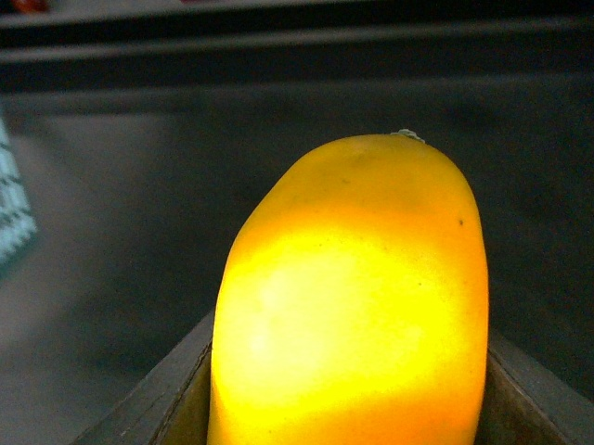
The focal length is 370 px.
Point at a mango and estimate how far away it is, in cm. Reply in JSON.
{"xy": [353, 298], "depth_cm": 6.4}
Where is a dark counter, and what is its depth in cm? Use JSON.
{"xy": [120, 186], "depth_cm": 51.6}
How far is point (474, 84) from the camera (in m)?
0.502
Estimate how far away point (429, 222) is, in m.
0.069
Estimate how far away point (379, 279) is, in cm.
6.5
